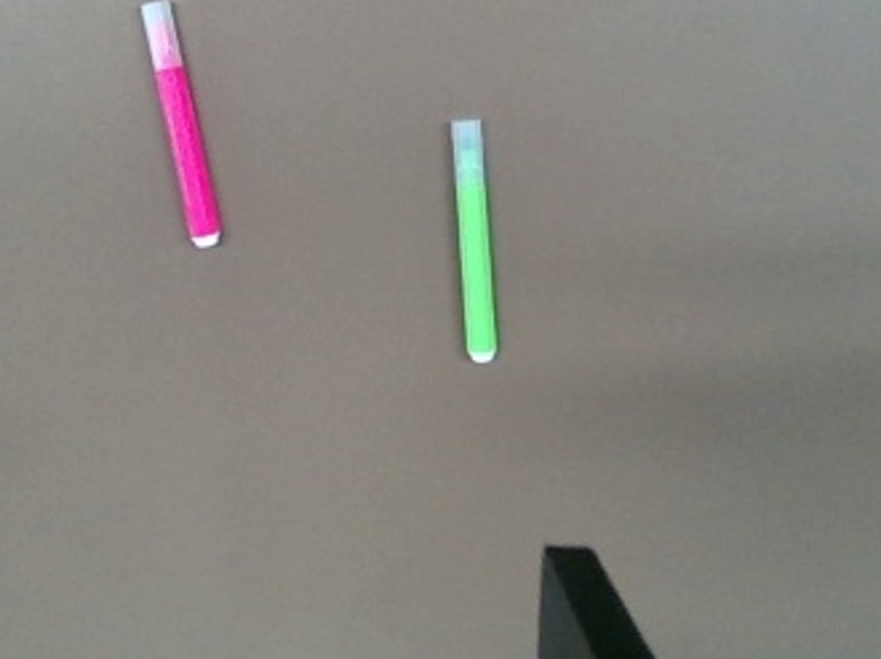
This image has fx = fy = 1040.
How far does the hand need to go straight ahead to be even with the green pen at (465, 132)?
About 15.7 in

Work out how far the magenta pen at (158, 17) is from the camera's viewpoint.
About 21.7 in

Which way must you shift to be aligned with the green pen at (465, 132): left or right?
Right

How far is the green pen at (465, 132) displaced vertically from the end effector's aim, in the end effector frame?
1.9 in up

how far is the magenta pen at (158, 17) off the gripper centerline, left or right?
2.7 in to the left

